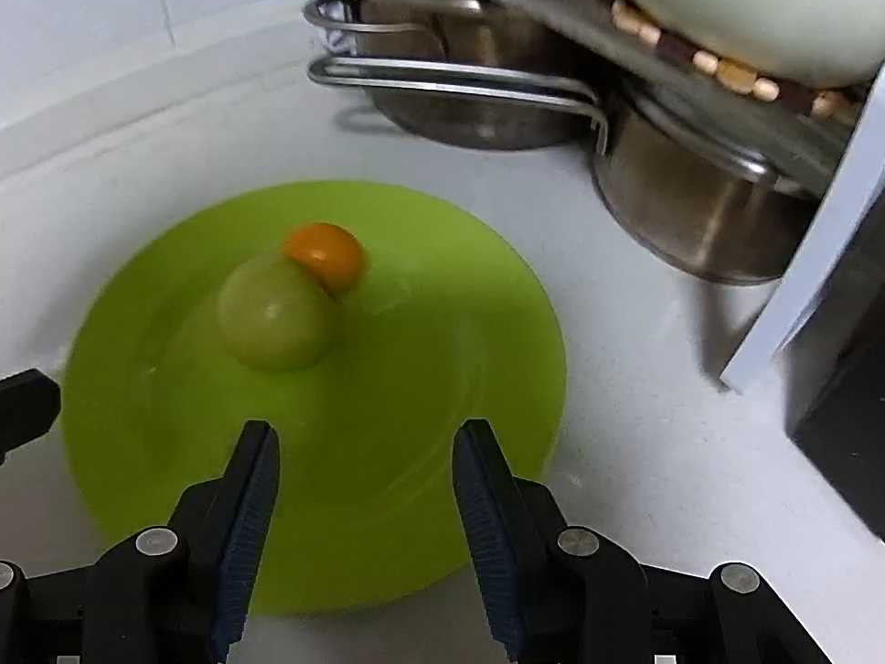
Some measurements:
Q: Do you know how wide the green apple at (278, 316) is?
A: 5.1cm.
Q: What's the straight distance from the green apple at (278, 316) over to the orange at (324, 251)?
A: 4.5cm.
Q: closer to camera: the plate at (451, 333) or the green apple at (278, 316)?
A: The green apple.
